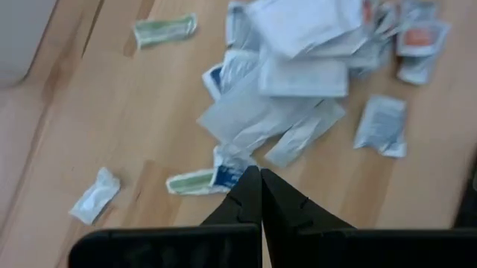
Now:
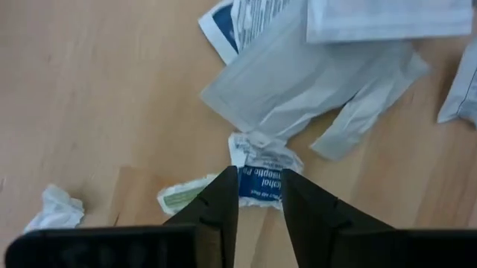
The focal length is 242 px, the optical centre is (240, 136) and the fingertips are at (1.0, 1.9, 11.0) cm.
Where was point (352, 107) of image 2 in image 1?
[291, 133]
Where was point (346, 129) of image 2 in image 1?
[287, 147]
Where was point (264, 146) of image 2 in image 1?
[234, 154]
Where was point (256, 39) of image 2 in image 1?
[231, 90]
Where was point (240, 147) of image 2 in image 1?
[220, 154]
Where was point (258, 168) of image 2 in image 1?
[230, 168]
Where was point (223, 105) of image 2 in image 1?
[211, 127]
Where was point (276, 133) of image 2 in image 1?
[245, 146]
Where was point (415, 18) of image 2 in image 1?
[316, 86]
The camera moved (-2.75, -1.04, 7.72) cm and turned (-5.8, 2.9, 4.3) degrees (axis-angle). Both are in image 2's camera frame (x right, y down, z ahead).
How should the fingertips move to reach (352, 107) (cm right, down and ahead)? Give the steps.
Same point in image 1: (291, 133)
Lens distortion: small
Corrected for the turn = (291, 133) rotated by (5.8, -2.9, -4.3) degrees = (277, 105)
Parallax in x = 277 − 352 = -75 px
Pixels from centre = 277 − 240 = 37 px
Depth = (focal length × move right − pixels from centre × move ahead) ÷ parallax = (242 × (-2.75) − 37 × 7.72) ÷ (-75) = (-665.5 − 285.64) ÷ (-75) = -951.14 ÷ (-75) = 12.7 cm
Right of the camera = (x − centre x) × depth ÷ focal length = (352 − 240) × 12.7 ÷ 242 = 5.9 cm
Down from the camera = (y − centre y) × depth ÷ focal length = (107 − 136) × 12.7 ÷ 242 = -1.5 cm
From the fingertips = (right, down, depth) − fingertips = (5.9, -1.5, 12.7) − (1.0, 1.9, 11.0) = (4.9, -3.4, 1.7) cm
If I closed now, would that point be between the fingertips? no
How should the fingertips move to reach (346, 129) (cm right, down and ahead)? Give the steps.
Same point in image 1: (287, 147)
Lens distortion: small
Corrected for the turn = (287, 147) rotated by (5.8, -2.9, -4.3) degrees = (274, 119)
Parallax in x = 274 − 346 = -72 px
Pixels from centre = 274 − 240 = 34 px
Depth = (focal length × move right − pixels from centre × move ahead) ÷ parallax = (242 × (-2.75) − 34 × 7.72) ÷ (-72) = (-665.5 − 262.48) ÷ (-72) = -927.98 ÷ (-72) = 12.9 cm
Right of the camera = (x − centre x) × depth ÷ focal length = (346 − 240) × 12.9 ÷ 242 = 5.7 cm
Down from the camera = (y − centre y) × depth ÷ focal length = (129 − 136) × 12.9 ÷ 242 = -0.4 cm
From the fingertips = (right, down, depth) − fingertips = (5.7, -0.4, 12.9) − (1.0, 1.9, 11.0) = (4.7, -2.3, 1.9) cm
If I closed now, would that point be between the fingertips? no
